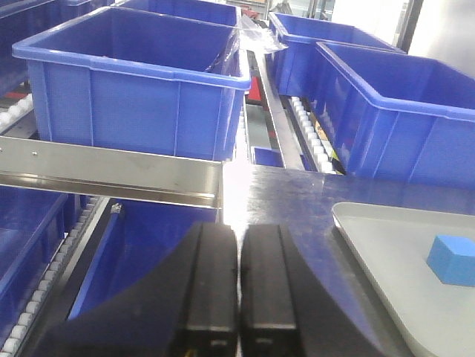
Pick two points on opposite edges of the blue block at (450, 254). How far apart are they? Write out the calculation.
Actual size ≈ 4.8 cm
Edge pixels: (450, 236), (450, 284)
Size in pixels = 284 - 236 = 48 px
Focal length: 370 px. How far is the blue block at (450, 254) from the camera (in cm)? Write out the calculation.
Distance from the camera = focal length · actual size / size in pixels = 370 · 4.8 / 48 = 37.0 cm
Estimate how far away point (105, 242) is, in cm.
96.1
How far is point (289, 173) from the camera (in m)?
0.59
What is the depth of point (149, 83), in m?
0.56
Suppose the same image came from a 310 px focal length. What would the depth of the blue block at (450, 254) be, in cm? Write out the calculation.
Distance from the camera = focal length · actual size / size in pixels = 310 · 4.8 / 48 = 31.0 cm
